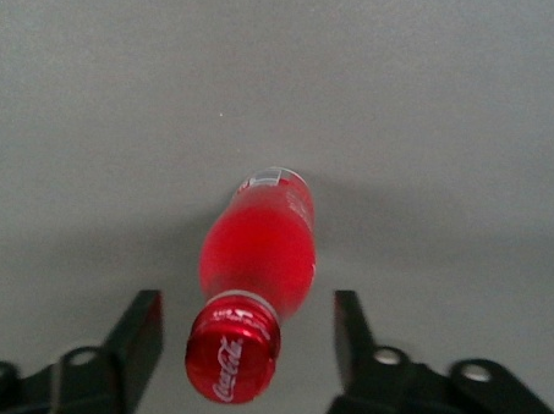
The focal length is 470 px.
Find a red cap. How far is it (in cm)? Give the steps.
Pixel: (234, 343)
Opposite edges: (220, 402), (245, 294)
Apparent size = √((245 − 220)² + (402 − 294)²) = 111 px
Actual size ≈ 3.0 cm
Depth = focal length × actual size / apparent size = 470 × 3.0 / 111 = 12.7 cm
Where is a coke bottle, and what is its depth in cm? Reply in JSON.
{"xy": [258, 247], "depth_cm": 17.3}
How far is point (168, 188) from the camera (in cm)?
31.0
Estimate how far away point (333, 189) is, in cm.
30.5
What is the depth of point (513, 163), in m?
0.297
